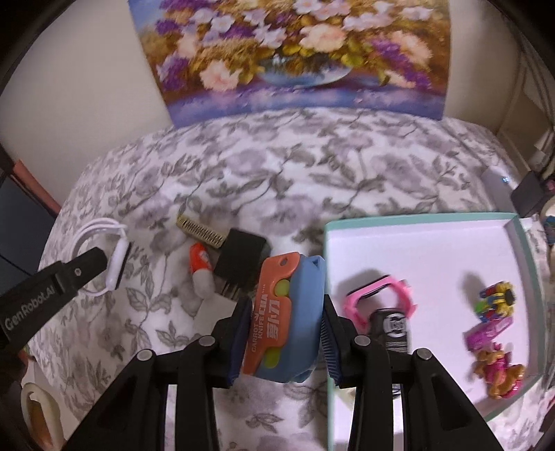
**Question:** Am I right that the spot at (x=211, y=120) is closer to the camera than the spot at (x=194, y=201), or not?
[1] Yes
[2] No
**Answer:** 2

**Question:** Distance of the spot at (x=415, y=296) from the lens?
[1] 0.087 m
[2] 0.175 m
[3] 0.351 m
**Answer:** 2

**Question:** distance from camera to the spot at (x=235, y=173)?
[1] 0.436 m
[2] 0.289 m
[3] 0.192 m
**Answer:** 2

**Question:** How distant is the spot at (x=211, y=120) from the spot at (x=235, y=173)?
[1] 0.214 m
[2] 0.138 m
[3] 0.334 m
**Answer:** 1

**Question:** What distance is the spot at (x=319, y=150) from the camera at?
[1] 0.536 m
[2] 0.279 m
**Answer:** 2

